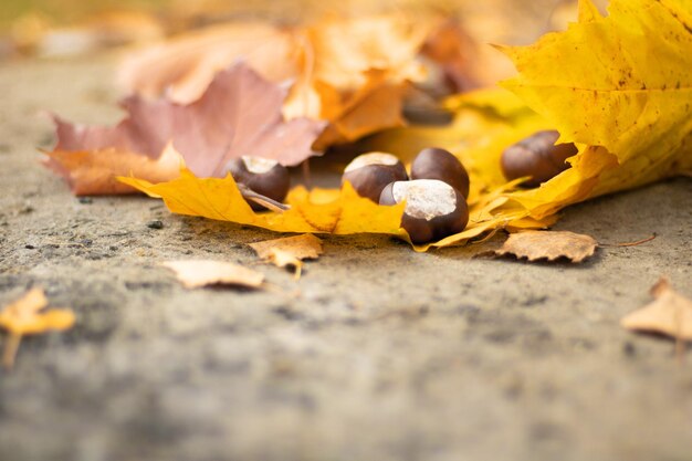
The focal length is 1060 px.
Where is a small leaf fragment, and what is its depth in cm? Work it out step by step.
Pixel: (548, 245)
Opposite edges: (496, 250), (597, 245)
Size in pixels = sqrt((597 - 496)^2 + (250 - 245)^2) = 101 px
Actual size ≈ 3.5 cm
Depth = focal length * actual size / size in pixels = 1060 * 3.5 / 101 = 36.7 cm
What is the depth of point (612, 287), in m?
0.346
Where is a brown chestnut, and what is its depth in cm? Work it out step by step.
Pixel: (428, 208)
Opposite edges: (383, 190), (467, 222)
Size in pixels = sqrt((467 - 383)^2 + (222 - 190)^2) = 90 px
Actual size ≈ 3.2 cm
Depth = focal length * actual size / size in pixels = 1060 * 3.2 / 90 = 37.7 cm
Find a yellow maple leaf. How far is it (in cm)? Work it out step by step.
Pixel: (280, 221)
Opposite edges: (121, 179), (399, 221)
Size in pixels = sqrt((399 - 121)^2 + (221 - 179)^2) = 281 px
Actual size ≈ 9.9 cm
Depth = focal length * actual size / size in pixels = 1060 * 9.9 / 281 = 37.3 cm
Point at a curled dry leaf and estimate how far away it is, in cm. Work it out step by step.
Pixel: (190, 134)
Opposite edges: (46, 160), (321, 123)
Size in pixels = sqrt((321 - 46)^2 + (160 - 123)^2) = 277 px
Actual size ≈ 11.6 cm
Depth = focal length * actual size / size in pixels = 1060 * 11.6 / 277 = 44.4 cm
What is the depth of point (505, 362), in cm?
30.6
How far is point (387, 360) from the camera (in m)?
0.305
